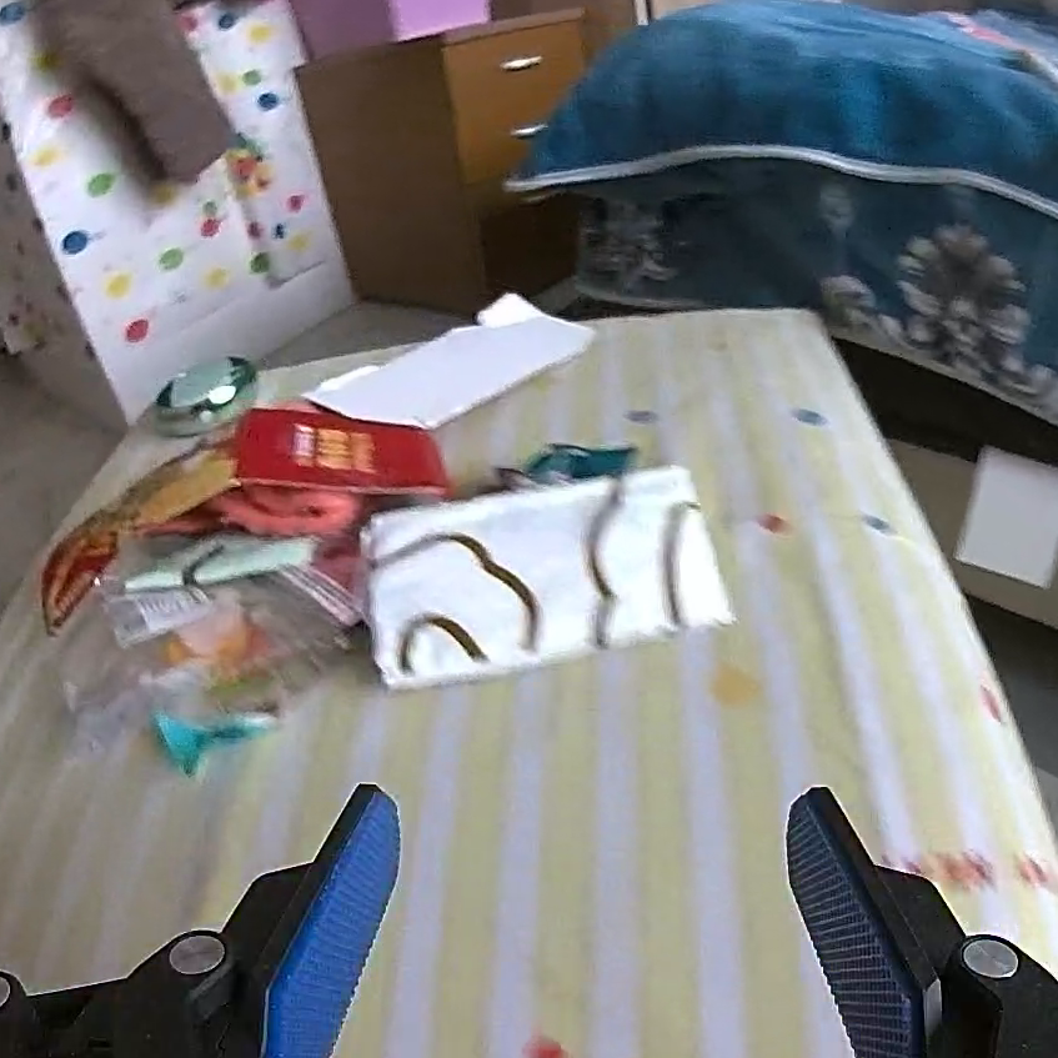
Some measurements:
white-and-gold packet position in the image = 545,576
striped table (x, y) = 582,888
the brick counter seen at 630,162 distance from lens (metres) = can't see any brick counter
